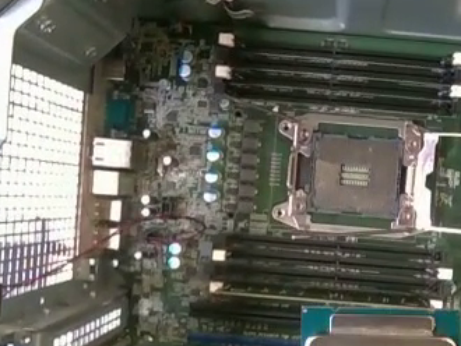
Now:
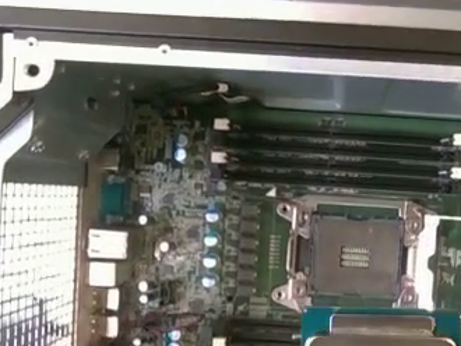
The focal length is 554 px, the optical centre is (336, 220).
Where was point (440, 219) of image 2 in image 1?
[439, 137]
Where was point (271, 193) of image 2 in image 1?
[273, 111]
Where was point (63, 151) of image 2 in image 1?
[71, 44]
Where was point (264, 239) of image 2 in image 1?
[265, 156]
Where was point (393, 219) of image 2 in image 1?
[392, 139]
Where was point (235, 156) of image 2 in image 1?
[239, 74]
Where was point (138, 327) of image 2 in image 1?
[140, 241]
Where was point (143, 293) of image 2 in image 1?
[145, 206]
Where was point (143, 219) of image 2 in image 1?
[146, 133]
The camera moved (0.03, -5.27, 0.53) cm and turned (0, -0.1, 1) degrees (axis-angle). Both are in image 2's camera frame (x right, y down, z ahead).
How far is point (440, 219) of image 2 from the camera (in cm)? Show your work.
In image 1: (439, 137)
Lens distortion: small
With the camera's turn undone = (439, 137) rotated by (0, 0.1, -1) degrees = (439, 135)
Shift in y = 135 − 219 = -84 px
Pixels from centre = 135 − 220 = -85 px
Depth = (focal length × move down − pixels from centre × move ahead) ÷ shift = (554 × (-5.27) − (-85) × 0.53) ÷ (-84) = (-2919.58 − (-45.05)) ÷ (-84) = -2874.53 ÷ (-84) = 34.2 cm
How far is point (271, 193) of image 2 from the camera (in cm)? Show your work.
In image 1: (273, 111)
Lens distortion: small
With the camera's turn undone = (273, 111) rotated by (0, 0.1, -1) degrees = (272, 112)
Shift in y = 112 − 193 = -81 px
Pixels from centre = 112 − 220 = -108 px
Depth = (focal length × move down − pixels from centre × move ahead) ÷ shift = (554 × (-5.27) − (-108) × 0.53) ÷ (-81) = (-2919.58 − (-57.24)) ÷ (-81) = -2862.34 ÷ (-81) = 35.3 cm
